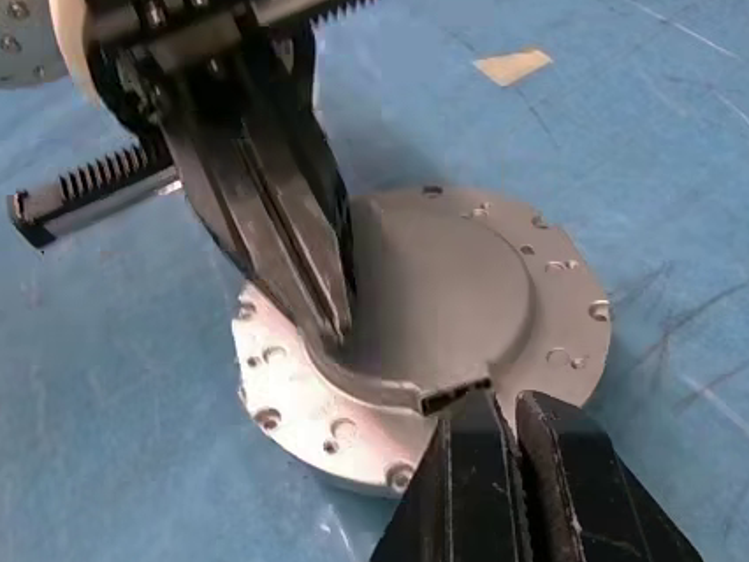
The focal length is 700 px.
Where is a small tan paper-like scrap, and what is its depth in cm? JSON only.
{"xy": [505, 71], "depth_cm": 29.4}
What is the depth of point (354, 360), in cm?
15.5
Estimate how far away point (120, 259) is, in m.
0.30
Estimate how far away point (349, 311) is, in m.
0.13
